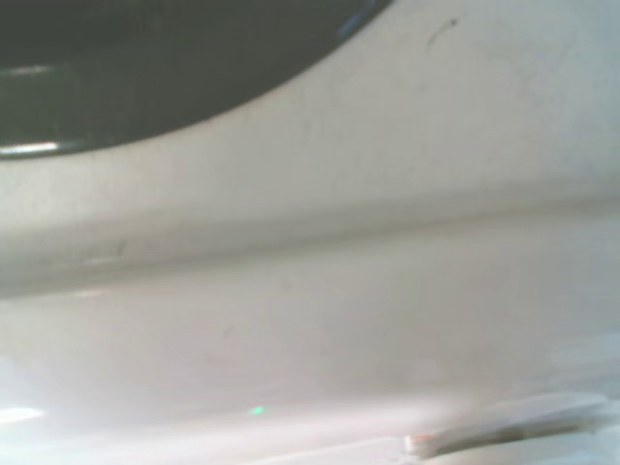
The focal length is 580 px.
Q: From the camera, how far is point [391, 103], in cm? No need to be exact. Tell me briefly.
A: Point [391, 103] lies at roughly 10cm from the camera.
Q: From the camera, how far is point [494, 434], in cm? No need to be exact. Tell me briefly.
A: Point [494, 434] lies at roughly 13cm from the camera.
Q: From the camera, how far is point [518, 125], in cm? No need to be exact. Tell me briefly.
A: Point [518, 125] lies at roughly 10cm from the camera.
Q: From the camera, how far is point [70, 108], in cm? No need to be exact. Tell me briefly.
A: Point [70, 108] lies at roughly 9cm from the camera.
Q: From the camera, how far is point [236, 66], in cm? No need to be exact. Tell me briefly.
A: Point [236, 66] lies at roughly 10cm from the camera.
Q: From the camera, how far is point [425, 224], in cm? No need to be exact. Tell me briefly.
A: Point [425, 224] lies at roughly 9cm from the camera.
